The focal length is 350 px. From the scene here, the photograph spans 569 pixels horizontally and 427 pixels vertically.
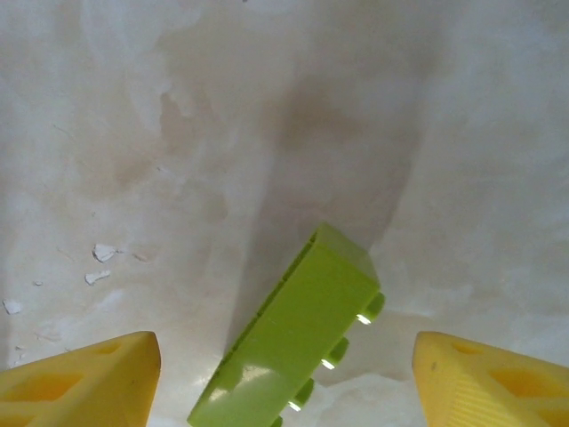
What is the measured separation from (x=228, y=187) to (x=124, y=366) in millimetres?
62

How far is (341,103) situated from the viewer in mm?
108

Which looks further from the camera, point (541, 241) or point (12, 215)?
point (12, 215)

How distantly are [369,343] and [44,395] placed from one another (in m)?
0.091

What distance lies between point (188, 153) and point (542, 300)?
0.402ft

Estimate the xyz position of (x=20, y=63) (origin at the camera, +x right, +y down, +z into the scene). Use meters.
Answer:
(-0.092, -0.053, 0.120)

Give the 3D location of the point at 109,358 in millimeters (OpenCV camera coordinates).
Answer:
(-37, 30, 74)

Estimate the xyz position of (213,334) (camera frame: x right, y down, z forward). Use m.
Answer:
(-0.026, 0.042, 0.126)

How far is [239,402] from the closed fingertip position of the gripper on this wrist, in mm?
20

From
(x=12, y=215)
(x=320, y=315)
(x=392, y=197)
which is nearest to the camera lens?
(x=320, y=315)

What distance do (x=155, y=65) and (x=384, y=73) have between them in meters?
0.073

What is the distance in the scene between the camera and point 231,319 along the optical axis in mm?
124

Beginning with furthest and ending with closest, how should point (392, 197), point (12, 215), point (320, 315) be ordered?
point (12, 215) > point (392, 197) > point (320, 315)

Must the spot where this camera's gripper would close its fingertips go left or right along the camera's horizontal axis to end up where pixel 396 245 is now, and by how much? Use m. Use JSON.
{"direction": "right", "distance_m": 0.035}

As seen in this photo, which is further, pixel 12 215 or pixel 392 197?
pixel 12 215

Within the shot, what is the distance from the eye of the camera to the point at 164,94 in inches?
4.53

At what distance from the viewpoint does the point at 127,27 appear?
113 millimetres

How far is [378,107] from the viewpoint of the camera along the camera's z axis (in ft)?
0.349

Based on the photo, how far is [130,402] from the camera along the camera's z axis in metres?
0.078

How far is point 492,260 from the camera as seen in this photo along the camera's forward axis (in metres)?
0.109

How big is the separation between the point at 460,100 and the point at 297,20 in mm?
55

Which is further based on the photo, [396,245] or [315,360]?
[396,245]

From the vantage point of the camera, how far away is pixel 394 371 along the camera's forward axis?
0.118 m

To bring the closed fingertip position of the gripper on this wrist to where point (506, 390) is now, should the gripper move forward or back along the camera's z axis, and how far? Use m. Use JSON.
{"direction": "back", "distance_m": 0.031}

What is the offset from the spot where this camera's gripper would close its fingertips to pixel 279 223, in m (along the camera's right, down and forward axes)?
(-0.002, -0.033, 0.023)

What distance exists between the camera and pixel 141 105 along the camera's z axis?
0.117 m
